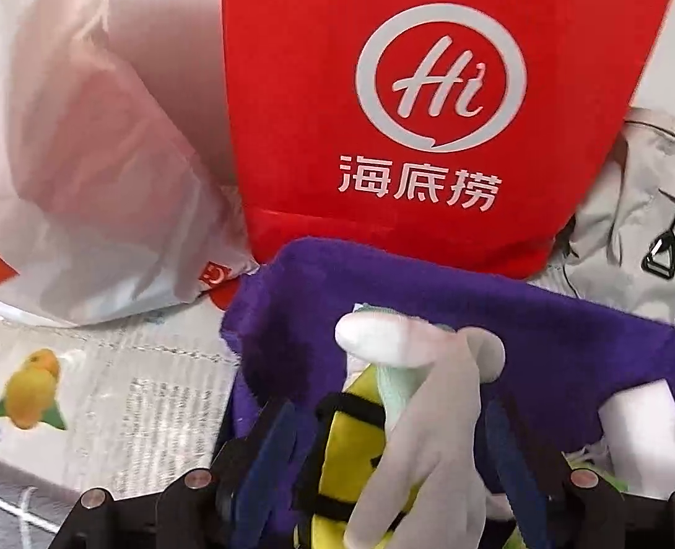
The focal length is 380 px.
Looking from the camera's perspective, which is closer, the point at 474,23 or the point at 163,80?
the point at 474,23

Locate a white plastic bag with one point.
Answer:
[62, 143]

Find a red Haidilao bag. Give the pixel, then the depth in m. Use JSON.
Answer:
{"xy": [435, 74], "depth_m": 0.166}

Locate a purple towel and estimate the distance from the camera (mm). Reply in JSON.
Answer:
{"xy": [551, 334], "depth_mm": 247}

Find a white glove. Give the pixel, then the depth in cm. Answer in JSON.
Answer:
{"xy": [427, 458], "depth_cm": 12.8}

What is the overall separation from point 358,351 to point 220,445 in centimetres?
8.6

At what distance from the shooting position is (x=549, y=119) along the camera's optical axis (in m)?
0.173

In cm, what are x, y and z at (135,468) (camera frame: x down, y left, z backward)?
(11.2, 12.7, -18.5)

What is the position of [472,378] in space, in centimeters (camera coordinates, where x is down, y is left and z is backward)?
(4.2, -5.4, -14.4)

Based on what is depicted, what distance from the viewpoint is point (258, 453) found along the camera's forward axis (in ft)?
0.281

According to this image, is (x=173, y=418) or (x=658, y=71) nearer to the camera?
(x=173, y=418)

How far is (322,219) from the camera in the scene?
25.1cm

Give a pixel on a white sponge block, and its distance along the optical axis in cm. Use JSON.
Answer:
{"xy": [644, 434], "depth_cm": 16.1}

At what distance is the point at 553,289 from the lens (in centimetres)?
29.8

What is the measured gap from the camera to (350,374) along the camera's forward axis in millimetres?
213

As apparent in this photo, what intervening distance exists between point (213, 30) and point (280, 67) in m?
0.139

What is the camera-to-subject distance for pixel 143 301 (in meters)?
0.229

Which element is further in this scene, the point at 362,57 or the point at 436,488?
the point at 362,57

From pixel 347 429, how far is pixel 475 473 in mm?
59

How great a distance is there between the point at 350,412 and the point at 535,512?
0.108 m

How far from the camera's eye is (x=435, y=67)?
16.3 cm

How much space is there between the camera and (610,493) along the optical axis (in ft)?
0.182
